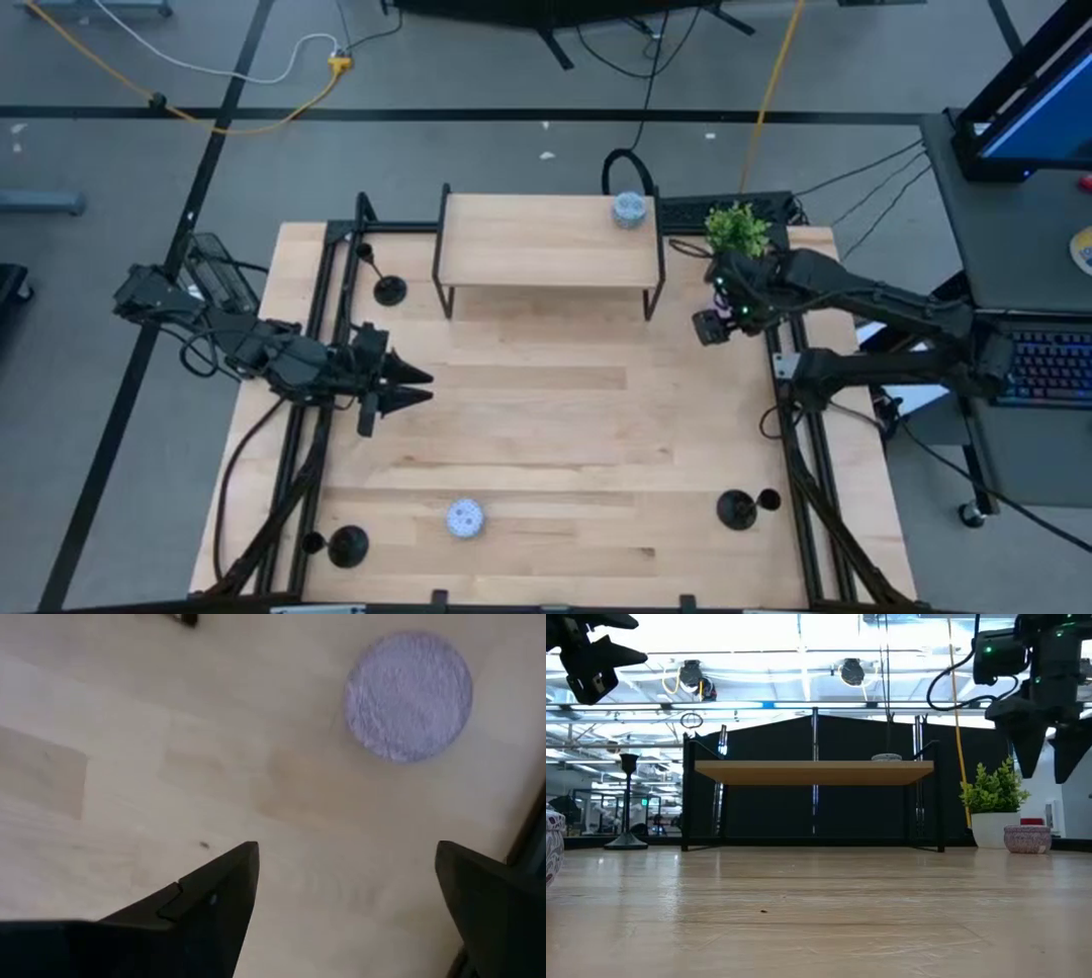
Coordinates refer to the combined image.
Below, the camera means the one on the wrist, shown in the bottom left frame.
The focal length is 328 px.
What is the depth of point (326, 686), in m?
0.20
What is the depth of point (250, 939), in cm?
23.9
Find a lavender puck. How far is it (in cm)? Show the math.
Location: (408, 683)
Edge pixels: (345, 696), (472, 696)
Apparent size = 472 - 345 = 127 px
Actual size: about 6.1 cm
Depth = focal length * actual size / apparent size = 328 * 6.1 / 127 = 15.8 cm
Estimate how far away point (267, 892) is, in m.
0.23
